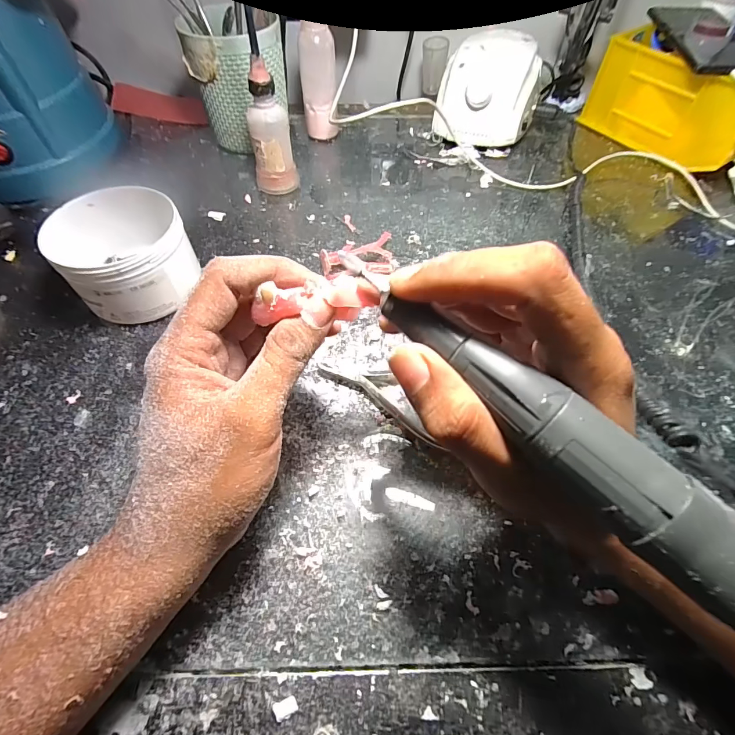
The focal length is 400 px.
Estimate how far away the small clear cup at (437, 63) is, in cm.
48.1
